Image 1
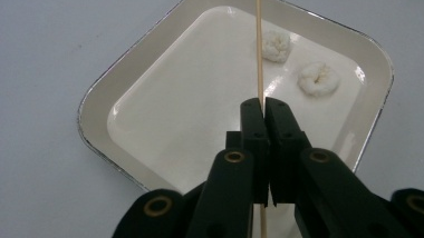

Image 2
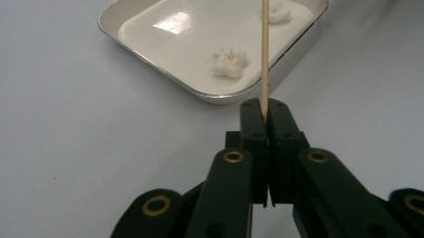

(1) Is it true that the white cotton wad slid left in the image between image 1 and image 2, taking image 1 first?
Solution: yes
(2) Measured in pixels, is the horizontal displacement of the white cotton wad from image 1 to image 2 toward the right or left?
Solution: left
